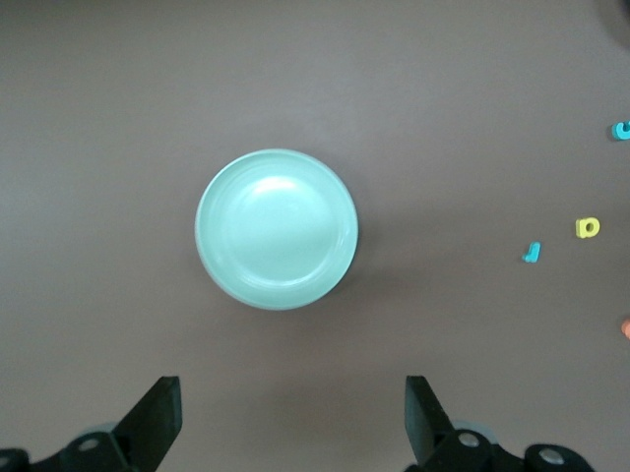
When the yellow letter is dragged toward the photo's centre, which side of it trails, left or right?
=> Right
Which side border of the image, right or left, has less space between it and the yellow letter?
=> Right
